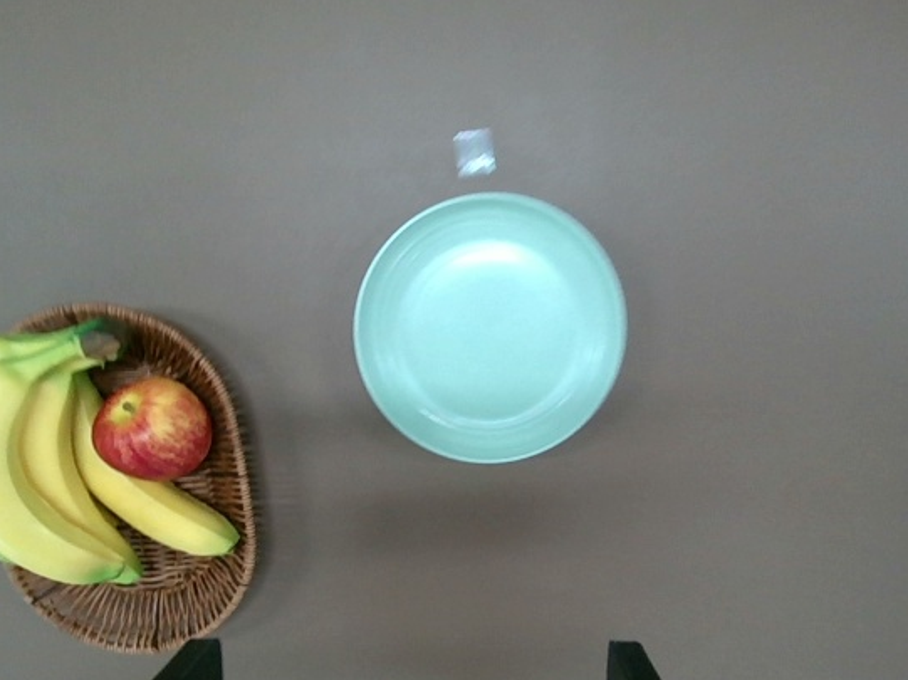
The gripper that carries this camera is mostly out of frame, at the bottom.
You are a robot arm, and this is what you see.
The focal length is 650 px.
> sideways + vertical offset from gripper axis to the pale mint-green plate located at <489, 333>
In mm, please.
Right by 33 mm; up by 90 mm
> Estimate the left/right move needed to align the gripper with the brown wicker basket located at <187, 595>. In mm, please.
Left by 212 mm
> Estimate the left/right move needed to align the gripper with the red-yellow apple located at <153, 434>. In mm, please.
Left by 202 mm
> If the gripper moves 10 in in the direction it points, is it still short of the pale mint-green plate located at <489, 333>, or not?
Yes
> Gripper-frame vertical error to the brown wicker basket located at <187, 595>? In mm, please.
Down by 122 mm
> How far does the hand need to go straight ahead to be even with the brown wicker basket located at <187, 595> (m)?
0.354 m
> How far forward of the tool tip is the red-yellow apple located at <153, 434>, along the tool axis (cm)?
28.9 cm
